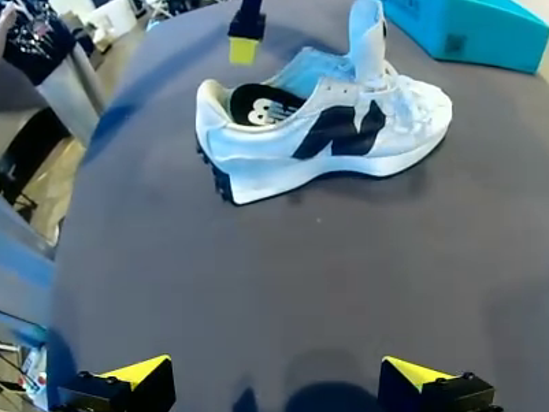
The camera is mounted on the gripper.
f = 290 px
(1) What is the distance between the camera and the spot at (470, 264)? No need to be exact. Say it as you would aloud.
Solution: two hundred twenty-eight millimetres
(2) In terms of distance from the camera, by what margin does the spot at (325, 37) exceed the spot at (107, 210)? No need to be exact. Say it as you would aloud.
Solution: one hundred fifty-five millimetres
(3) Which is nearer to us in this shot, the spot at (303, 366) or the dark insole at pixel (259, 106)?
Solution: the spot at (303, 366)
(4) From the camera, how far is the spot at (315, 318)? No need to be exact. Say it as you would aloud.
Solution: two hundred thirty millimetres
